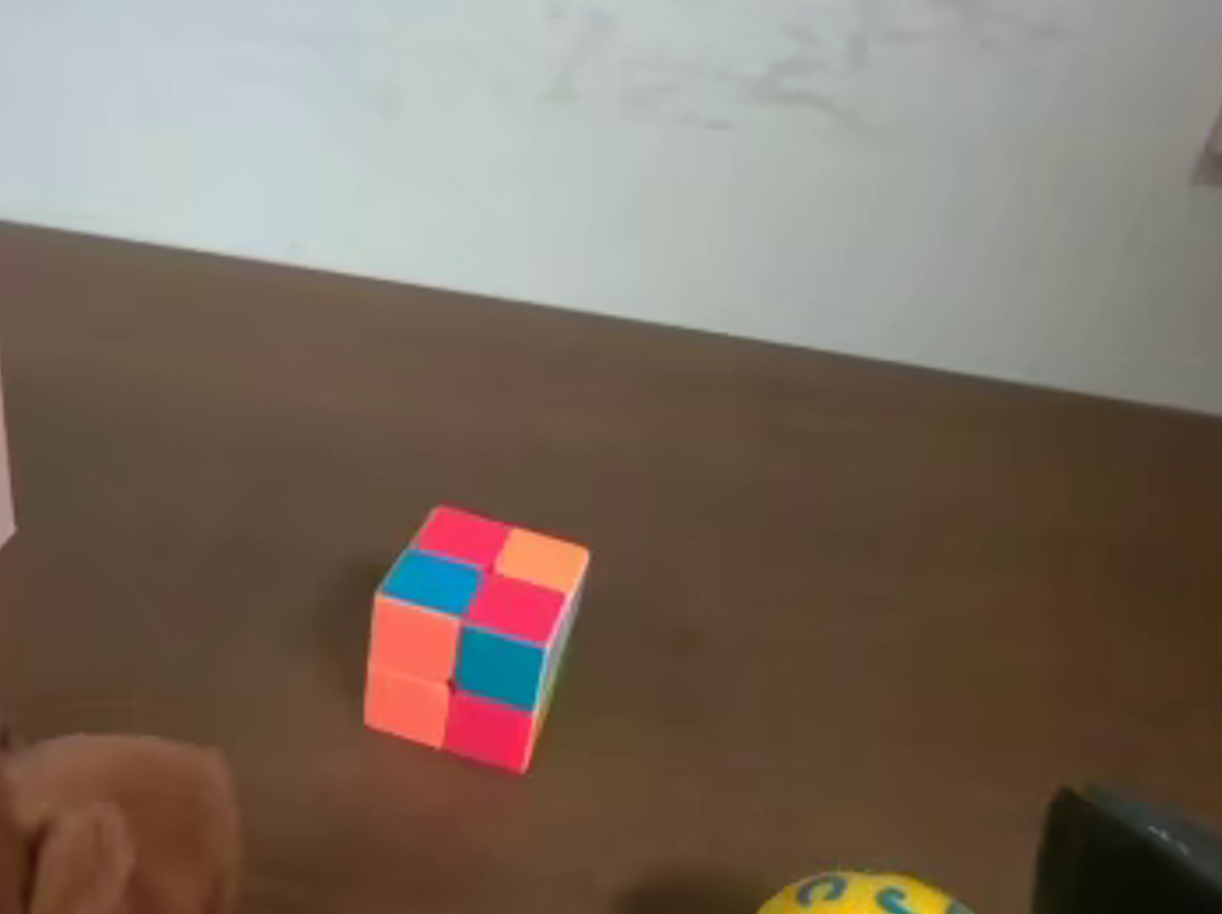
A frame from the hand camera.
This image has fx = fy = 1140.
**If this photo is mirrored horizontally, which side of the brown toy @ (99,810) will the cube @ (481,586) be on, left or right?
Options: left | right**
left

**After turning the image 90 degrees counterclockwise, is the brown toy @ (99,810) below or above the cube @ (481,586)?
Options: above | below**
below

